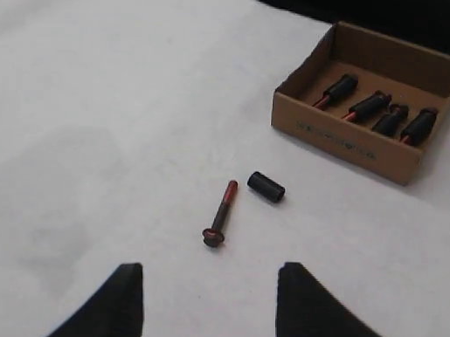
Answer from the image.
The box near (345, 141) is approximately 5.8 inches in width.
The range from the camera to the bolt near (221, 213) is 14.8 inches.
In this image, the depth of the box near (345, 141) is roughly 15.9 inches.
